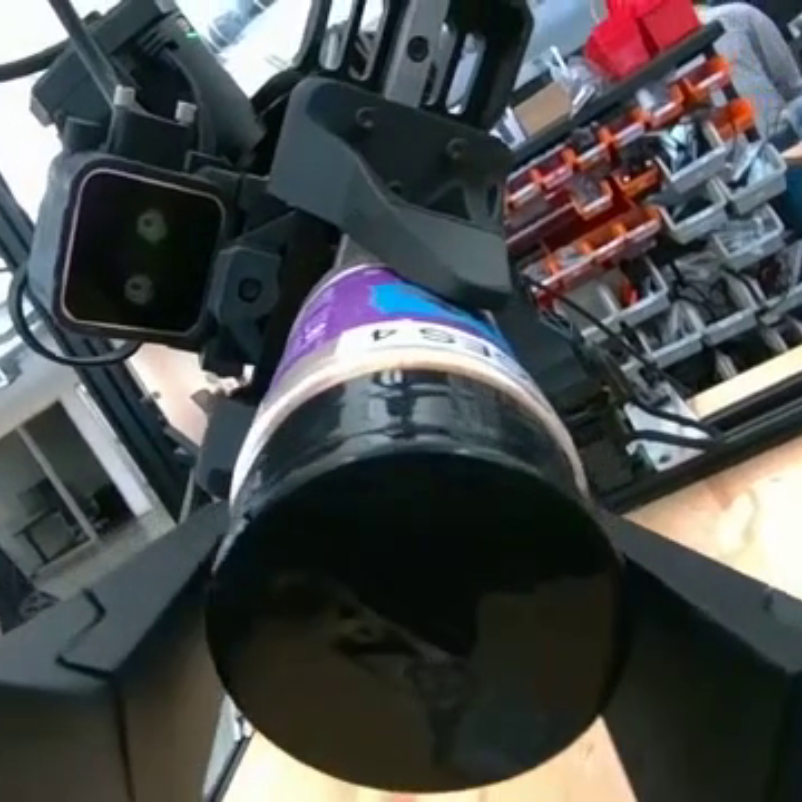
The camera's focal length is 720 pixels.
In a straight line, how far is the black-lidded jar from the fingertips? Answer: 3.2 cm.
